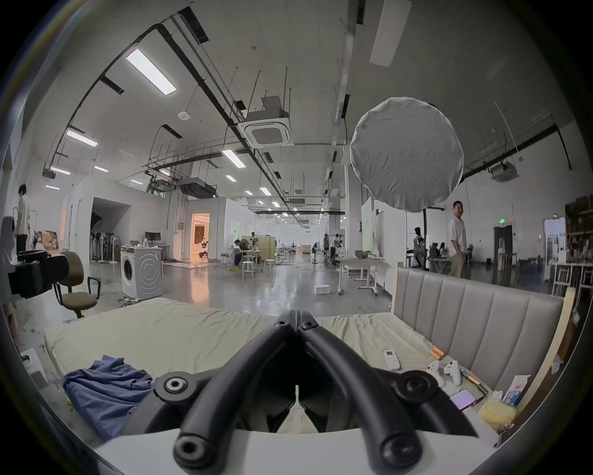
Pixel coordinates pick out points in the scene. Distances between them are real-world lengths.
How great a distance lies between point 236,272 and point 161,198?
191.55 inches

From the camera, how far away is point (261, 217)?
7471 millimetres

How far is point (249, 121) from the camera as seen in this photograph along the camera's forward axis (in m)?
2.84

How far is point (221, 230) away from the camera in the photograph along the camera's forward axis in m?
6.72

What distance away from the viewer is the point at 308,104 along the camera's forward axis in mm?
4182

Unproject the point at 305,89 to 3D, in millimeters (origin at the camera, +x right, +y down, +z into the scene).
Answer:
(241, -3984, 3631)

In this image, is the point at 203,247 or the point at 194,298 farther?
the point at 203,247

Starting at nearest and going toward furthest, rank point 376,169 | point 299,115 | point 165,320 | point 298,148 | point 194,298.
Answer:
point 165,320
point 376,169
point 194,298
point 299,115
point 298,148

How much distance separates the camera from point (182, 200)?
262.71 inches

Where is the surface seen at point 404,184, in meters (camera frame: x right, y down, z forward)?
(0.777, -0.387, 1.078)

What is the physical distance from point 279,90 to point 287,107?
0.67m

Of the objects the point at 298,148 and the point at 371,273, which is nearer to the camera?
the point at 371,273

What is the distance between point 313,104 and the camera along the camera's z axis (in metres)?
4.19

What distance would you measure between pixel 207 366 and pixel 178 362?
0.428 ft

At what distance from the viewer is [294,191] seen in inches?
309.42

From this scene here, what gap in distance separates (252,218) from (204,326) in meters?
6.94

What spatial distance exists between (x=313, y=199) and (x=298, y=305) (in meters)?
5.59

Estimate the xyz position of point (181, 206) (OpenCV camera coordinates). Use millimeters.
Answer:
(-5078, -1382, 6610)

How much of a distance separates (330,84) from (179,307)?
5.36m

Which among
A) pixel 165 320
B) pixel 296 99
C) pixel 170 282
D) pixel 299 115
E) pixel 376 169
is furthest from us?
pixel 299 115

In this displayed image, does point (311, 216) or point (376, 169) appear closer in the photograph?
point (376, 169)

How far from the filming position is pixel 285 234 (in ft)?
23.91

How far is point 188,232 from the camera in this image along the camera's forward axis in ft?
22.15
